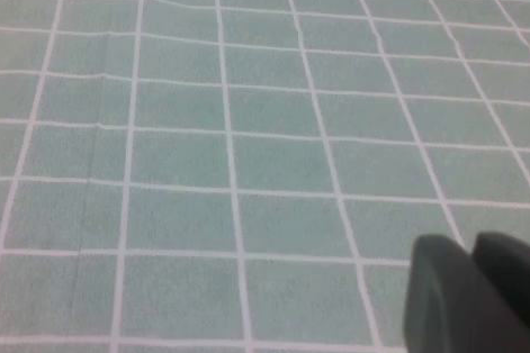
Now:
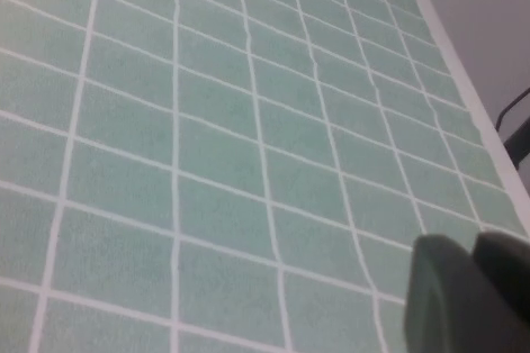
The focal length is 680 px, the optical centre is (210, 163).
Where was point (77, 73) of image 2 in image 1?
[223, 129]
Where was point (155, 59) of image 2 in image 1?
[292, 91]
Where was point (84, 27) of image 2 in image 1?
[219, 83]
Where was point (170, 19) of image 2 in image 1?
[296, 48]
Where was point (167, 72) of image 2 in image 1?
[306, 101]
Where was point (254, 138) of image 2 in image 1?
[410, 140]
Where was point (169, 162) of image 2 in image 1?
[331, 189]
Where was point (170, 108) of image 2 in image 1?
[318, 135]
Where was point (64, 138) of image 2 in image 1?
[228, 195]
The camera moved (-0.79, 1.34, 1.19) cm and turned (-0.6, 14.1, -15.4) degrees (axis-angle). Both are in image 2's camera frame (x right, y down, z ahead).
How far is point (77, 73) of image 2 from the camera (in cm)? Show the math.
Match in image 1: (223, 129)
Lens distortion: small
Without the rotation = (223, 129) rotated by (0.6, -14.1, 15.4) degrees = (65, 103)
Parallax in y = 103 - 73 = 30 px
Pixels from centre = 103 - 163 = -60 px
Depth = (focal length * move down - pixels from centre * move ahead) / parallax = (680 * 1.34 - (-60) * 1.19) / 30 = (911.2 - (-71.4)) / 30 = 982.6 / 30 = 32.8 cm
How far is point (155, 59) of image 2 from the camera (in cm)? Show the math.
Match in image 1: (292, 91)
Lens distortion: small
Without the rotation = (292, 91) rotated by (0.6, -14.1, 15.4) degrees = (143, 86)
Parallax in y = 86 - 59 = 27 px
Pixels from centre = 86 - 163 = -77 px
Depth = (focal length * move down - pixels from centre * move ahead) / parallax = (680 * 1.34 - (-77) * 1.19) / 27 = (911.2 - (-91.63)) / 27 = 1002.83 / 27 = 37.1 cm
